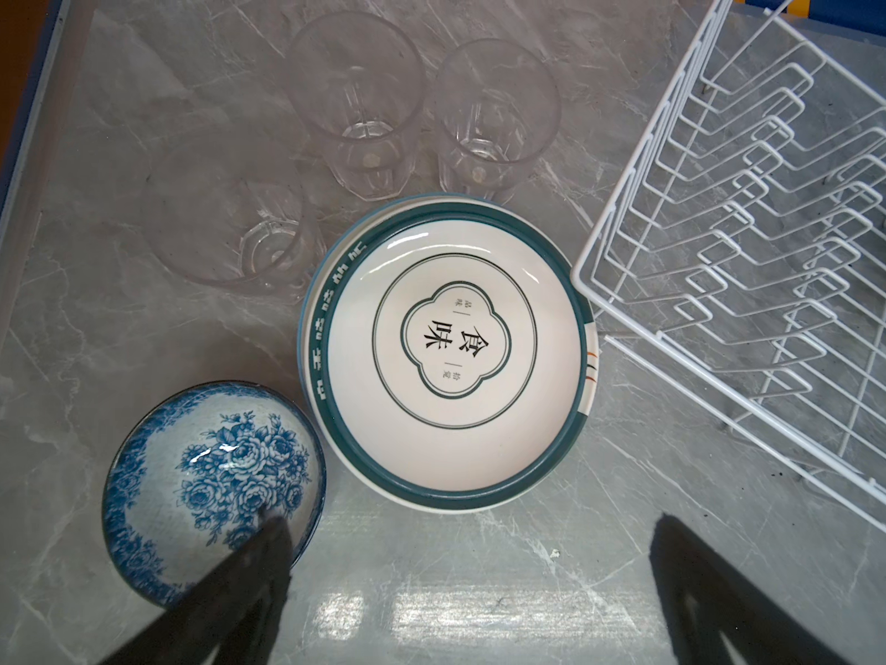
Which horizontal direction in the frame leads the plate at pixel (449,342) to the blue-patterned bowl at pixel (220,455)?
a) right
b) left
b) left
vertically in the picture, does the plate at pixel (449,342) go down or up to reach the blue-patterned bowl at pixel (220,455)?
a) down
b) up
a) down
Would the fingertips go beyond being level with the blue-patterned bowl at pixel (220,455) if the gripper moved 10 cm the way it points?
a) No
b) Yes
a) No
